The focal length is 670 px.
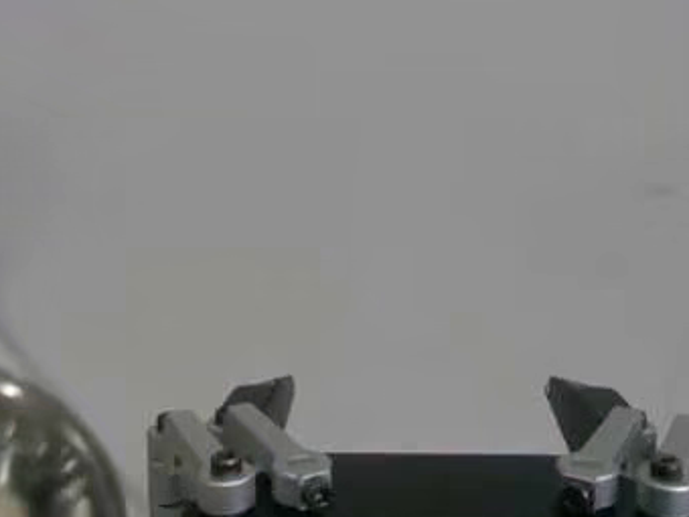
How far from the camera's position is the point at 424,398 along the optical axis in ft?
1.485

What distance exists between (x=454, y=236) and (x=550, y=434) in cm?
13.6

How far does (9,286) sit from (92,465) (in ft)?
1.794

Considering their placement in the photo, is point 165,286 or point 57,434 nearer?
point 57,434

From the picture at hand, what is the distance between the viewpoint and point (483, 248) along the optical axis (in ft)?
1.367

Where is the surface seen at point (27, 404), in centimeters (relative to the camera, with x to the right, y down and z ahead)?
(-18.3, 8.4, 40.0)

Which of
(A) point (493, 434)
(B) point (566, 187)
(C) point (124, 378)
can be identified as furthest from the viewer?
(C) point (124, 378)

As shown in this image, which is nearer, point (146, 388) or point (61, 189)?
point (146, 388)

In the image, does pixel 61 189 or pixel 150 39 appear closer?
pixel 150 39

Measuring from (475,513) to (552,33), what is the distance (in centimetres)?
31.7

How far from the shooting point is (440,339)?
1.448ft

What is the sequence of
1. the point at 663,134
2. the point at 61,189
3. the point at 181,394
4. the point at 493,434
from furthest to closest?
1. the point at 61,189
2. the point at 181,394
3. the point at 493,434
4. the point at 663,134

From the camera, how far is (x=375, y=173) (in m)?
0.471

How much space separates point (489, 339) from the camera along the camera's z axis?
41.7cm

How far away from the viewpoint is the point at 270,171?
0.540 m

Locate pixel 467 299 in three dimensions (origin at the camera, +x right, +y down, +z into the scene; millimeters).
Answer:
(80, 26, 426)

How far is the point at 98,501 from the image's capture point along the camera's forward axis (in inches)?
13.79

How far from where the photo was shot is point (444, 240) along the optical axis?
435 mm

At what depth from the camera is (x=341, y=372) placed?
500mm

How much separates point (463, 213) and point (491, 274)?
44 mm

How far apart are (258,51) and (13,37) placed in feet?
1.431

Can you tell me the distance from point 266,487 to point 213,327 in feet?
1.479

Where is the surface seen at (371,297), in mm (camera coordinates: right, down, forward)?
(20, 27, 478)
